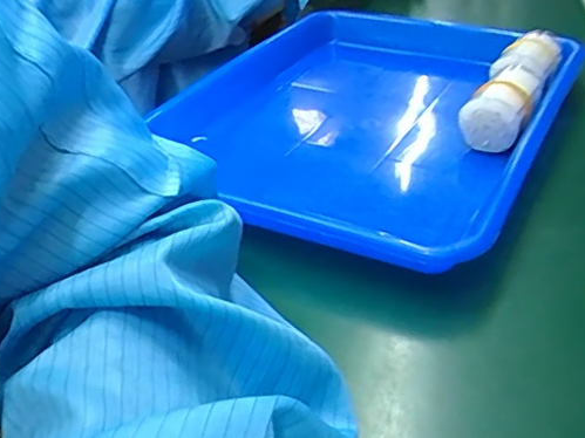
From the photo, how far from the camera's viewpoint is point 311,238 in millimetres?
374

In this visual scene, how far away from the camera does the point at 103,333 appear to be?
219 mm

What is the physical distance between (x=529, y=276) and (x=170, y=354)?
211mm

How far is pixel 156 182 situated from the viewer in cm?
26.4

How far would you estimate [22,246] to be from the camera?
231mm

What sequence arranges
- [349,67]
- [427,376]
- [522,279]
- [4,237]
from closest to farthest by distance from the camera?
[4,237], [427,376], [522,279], [349,67]

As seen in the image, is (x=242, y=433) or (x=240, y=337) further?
(x=240, y=337)

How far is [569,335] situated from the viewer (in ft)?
1.087

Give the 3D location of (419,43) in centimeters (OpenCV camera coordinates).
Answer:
(11.4, -15.8, 61.4)

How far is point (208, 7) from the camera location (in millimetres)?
626

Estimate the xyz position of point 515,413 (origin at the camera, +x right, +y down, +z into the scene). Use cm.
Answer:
(9.3, 8.2, 28.6)

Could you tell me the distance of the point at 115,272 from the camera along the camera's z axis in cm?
22.9

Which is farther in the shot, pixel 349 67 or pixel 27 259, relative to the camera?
pixel 349 67

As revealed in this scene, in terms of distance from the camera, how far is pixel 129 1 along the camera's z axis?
591mm

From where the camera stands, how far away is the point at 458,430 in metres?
0.279

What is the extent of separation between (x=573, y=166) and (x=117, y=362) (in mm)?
319

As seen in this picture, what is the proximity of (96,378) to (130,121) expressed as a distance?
0.121 meters

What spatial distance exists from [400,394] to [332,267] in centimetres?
9.8

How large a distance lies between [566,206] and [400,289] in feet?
0.383

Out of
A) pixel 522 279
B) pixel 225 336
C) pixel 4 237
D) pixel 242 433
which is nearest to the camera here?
pixel 242 433

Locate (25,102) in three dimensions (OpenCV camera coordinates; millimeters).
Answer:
(-78, -34, 198)

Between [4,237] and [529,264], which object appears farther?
[529,264]

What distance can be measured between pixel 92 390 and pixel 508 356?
7.72 inches
